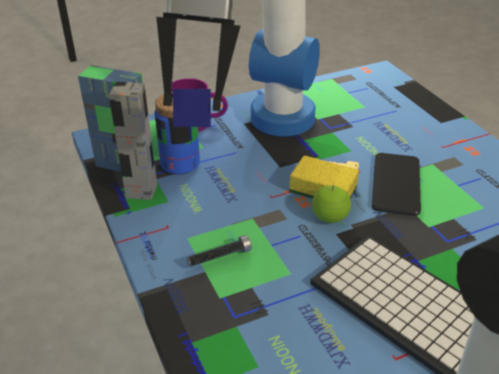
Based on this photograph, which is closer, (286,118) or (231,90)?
(286,118)

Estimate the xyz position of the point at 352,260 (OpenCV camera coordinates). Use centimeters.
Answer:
(14.7, 10.5, 86.3)

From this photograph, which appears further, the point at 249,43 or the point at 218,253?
the point at 249,43

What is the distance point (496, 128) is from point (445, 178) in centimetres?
185.9

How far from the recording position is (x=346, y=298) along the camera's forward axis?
81.2cm

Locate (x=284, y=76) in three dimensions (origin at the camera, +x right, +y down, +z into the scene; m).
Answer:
(0.062, -0.197, 1.081)

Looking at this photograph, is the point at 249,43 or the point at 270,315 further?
the point at 249,43

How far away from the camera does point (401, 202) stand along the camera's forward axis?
3.212 ft

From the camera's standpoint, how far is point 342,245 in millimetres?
911

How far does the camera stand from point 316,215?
0.938 metres

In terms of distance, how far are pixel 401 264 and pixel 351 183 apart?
17.3 centimetres

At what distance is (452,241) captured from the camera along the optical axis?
91.8 cm

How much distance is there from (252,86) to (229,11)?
2306mm

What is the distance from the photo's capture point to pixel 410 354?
75.1 cm

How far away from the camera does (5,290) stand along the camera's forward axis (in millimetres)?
1971

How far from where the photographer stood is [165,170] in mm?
1053

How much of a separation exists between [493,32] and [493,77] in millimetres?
583
